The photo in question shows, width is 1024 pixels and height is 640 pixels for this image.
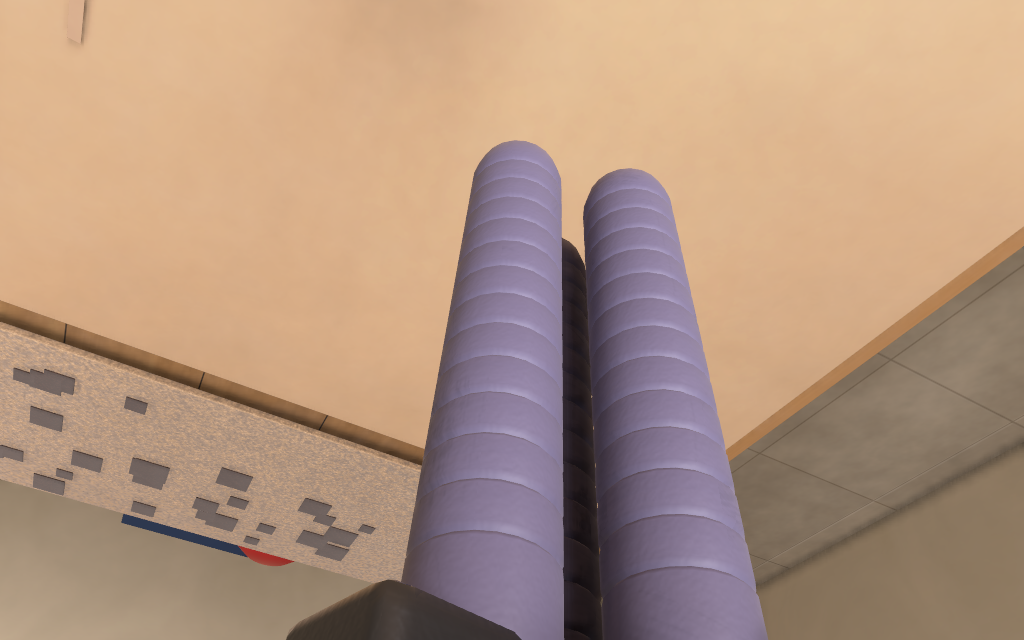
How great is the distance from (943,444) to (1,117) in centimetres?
211.1

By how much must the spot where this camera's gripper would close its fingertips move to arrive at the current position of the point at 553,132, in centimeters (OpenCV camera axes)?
(1.7, -9.9, 29.9)

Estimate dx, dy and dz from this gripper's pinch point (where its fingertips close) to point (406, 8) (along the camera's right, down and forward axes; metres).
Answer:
(-0.072, -0.157, 0.250)

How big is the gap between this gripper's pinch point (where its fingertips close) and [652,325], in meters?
0.051

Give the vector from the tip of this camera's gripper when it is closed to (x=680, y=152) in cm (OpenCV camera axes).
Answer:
(10.1, -8.7, 30.4)

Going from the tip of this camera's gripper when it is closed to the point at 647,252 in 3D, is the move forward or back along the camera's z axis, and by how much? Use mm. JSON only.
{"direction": "back", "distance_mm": 32}

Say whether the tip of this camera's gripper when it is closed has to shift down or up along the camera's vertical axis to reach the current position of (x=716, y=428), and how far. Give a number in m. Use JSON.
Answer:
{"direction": "down", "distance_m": 0.038}

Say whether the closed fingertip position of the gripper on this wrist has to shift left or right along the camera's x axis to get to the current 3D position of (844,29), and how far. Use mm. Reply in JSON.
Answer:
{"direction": "right", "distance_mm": 181}

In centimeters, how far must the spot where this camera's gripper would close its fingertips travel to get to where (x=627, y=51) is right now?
30.0

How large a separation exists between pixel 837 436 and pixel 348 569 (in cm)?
147.1

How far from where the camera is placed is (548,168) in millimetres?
120

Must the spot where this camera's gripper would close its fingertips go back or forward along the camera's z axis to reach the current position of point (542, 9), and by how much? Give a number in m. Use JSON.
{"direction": "forward", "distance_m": 0.247}

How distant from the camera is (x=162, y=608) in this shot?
6.110ft

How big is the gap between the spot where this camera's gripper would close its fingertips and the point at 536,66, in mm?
300

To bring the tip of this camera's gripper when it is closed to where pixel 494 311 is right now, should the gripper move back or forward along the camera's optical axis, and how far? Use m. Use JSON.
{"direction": "back", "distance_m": 0.050}

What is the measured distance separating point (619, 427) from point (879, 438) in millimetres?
2025

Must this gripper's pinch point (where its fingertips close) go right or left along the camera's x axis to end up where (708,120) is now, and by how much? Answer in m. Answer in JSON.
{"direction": "right", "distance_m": 0.115}

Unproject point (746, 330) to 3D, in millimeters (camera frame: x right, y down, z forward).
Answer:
(193, 9, 549)

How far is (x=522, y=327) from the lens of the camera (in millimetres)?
87

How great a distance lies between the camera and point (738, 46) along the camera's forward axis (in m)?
0.394
